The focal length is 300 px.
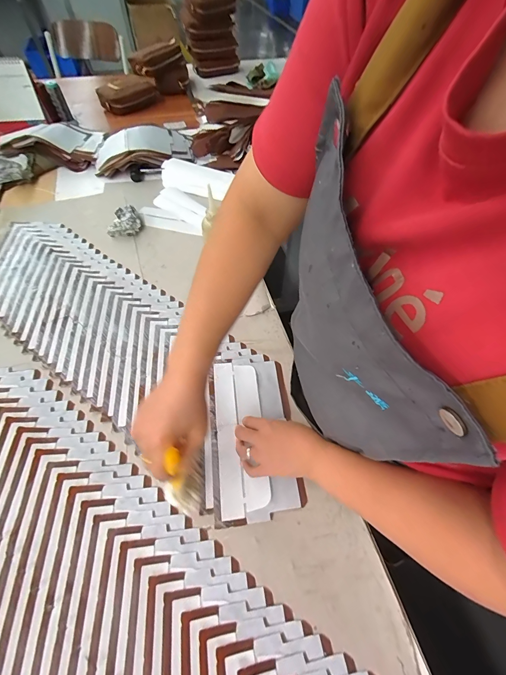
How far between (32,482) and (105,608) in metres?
0.19

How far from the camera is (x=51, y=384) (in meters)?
0.51

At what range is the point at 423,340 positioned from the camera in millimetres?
141

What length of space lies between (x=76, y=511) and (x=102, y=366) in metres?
0.22

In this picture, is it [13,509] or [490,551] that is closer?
[490,551]

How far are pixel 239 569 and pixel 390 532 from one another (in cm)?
21.0

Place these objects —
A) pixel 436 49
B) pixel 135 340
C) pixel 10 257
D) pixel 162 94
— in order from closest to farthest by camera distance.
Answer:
pixel 436 49
pixel 135 340
pixel 10 257
pixel 162 94

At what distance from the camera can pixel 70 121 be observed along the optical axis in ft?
3.51

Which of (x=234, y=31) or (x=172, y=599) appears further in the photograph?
(x=234, y=31)

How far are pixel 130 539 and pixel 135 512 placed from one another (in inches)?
1.18

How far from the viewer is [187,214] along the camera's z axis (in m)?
0.78

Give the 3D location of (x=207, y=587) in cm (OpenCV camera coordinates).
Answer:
(-5.3, 29.7, 35.3)

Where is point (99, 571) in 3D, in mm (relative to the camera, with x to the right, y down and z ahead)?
(-183, 279, 359)

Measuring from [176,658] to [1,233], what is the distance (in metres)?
0.90

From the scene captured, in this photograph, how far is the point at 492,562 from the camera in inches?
7.35

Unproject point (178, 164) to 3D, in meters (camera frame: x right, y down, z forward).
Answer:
(-0.217, -0.507, 0.873)

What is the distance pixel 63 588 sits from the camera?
0.35m

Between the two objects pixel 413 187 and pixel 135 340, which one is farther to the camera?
pixel 135 340

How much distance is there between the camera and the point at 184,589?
13.79 inches

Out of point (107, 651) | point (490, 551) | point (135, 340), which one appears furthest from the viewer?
point (135, 340)

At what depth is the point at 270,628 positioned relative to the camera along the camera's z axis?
1.094 feet

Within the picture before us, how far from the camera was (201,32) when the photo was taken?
46.44 inches

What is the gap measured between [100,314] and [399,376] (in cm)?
56.5
